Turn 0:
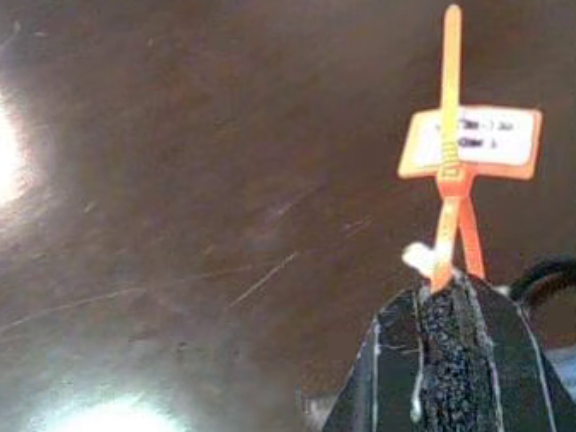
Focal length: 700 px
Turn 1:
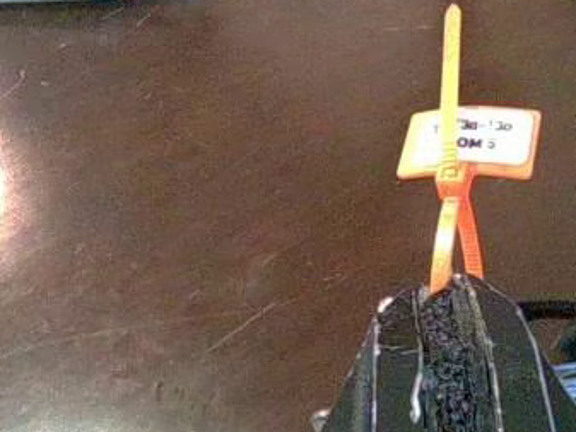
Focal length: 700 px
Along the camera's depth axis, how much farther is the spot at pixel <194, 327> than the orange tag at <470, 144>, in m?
The extra depth of the spot at pixel <194, 327> over the orange tag at <470, 144> is 0.166 m.

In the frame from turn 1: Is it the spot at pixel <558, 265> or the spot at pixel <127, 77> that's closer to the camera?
Comparing the spot at pixel <558, 265> with the spot at pixel <127, 77>, the nearer to the camera is the spot at pixel <558, 265>.

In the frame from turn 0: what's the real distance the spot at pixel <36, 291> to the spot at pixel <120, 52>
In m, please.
The estimated distance from the spot at pixel <120, 52> to the spot at pixel <36, 291> is 0.145 m.

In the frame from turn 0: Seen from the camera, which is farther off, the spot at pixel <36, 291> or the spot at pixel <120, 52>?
Of the two, the spot at pixel <36, 291> and the spot at pixel <120, 52>, the farther is the spot at pixel <120, 52>.

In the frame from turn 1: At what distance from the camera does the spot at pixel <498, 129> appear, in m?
From the lens, the spot at pixel <498, 129> is about 0.121 m away.

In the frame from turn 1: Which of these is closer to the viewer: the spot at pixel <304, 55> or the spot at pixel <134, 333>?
Out of the spot at pixel <304, 55> and the spot at pixel <134, 333>, closest to the camera is the spot at pixel <134, 333>.

